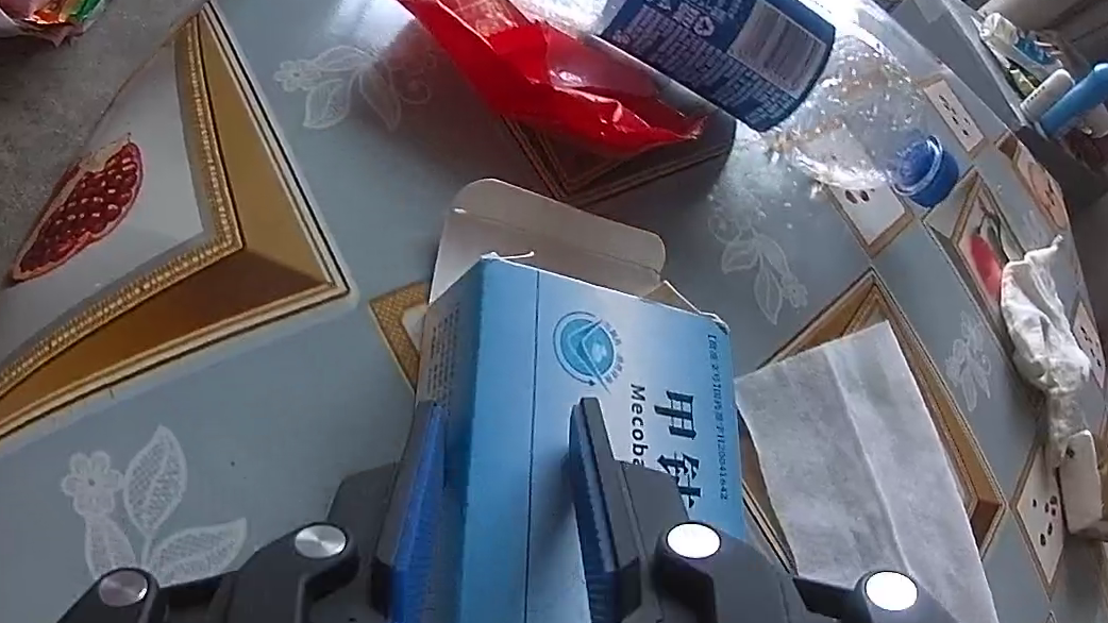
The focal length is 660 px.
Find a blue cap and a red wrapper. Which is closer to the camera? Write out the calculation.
Blue cap: pixel (925, 171), depth ≈ 24.6 cm
Red wrapper: pixel (541, 76), depth ≈ 19.0 cm
Compare the depths: 19.0 < 24.6
Closer to the camera: red wrapper
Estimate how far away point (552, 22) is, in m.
0.207
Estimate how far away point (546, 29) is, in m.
0.201
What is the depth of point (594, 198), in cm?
21.0
